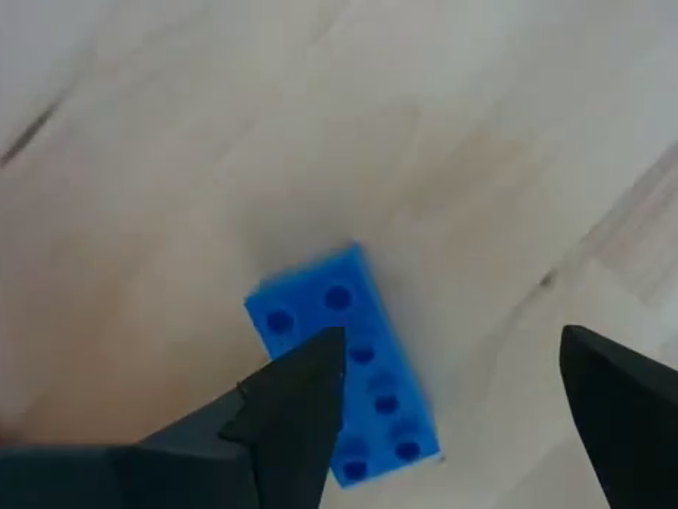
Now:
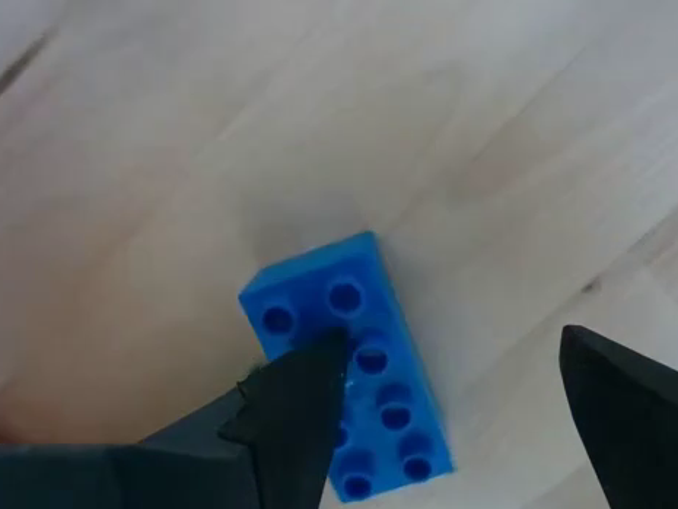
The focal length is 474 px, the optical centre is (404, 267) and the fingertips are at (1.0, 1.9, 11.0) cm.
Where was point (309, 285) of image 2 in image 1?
[306, 289]
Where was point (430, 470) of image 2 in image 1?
[420, 452]
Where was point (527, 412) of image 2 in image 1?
[505, 397]
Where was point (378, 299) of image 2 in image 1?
[366, 299]
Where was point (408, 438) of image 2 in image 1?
[399, 423]
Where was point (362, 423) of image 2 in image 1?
[356, 411]
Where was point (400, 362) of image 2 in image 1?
[387, 353]
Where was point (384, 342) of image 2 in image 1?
[371, 336]
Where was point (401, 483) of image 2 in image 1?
[394, 465]
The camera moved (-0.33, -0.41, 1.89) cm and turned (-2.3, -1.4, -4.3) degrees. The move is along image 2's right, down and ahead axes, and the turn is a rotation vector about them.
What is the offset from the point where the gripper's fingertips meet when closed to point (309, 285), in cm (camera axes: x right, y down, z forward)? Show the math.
Match in image 1: (306, 289)
Lens distortion: small, but the parallax is too slight for a reliable depth
Depth by eye ≈ 11.0 cm
Right of the camera = (x − centre x) × depth ÷ focal length = (309 − 404) × 11.0 ÷ 474 = -2.2 cm
Down from the camera = (y − centre y) × depth ÷ focal length = (285 − 267) × 11.0 ÷ 474 = 0.4 cm
Offset = (right, down, depth) − fingertips = (-2.2, 0.4, 11.0) − (1.0, 1.9, 11.0) = (-3.2, -1.5, 0.0) cm
Between the fingers? maybe
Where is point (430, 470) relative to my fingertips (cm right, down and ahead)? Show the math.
Match in image 1: (420, 452)
Lens distortion: small
With the camera's turn undone = (420, 452) rotated by (2.3, 1.4, 4.3) degrees = (418, 432)
Disparity in y = 432 − 470 = -38 px
Pixels from centre = 432 − 267 = 165 px
Depth = (focal length × move down − pixels from centre × move ahead) ÷ disparity = (474 × (-0.41) − 165 × 1.89) ÷ (-38) = (-194.34 − 311.85) ÷ (-38) = -506.19 ÷ (-38) = 13.3 cm
Right of the camera = (x − centre x) × depth ÷ focal length = (430 − 404) × 13.3 ÷ 474 = 0.7 cm
Down from the camera = (y − centre y) × depth ÷ focal length = (470 − 267) × 13.3 ÷ 474 = 5.7 cm
Offset = (right, down, depth) − fingertips = (0.7, 5.7, 13.3) − (1.0, 1.9, 11.0) = (-0.3, 3.8, 2.3) cm
Between the fingers? no
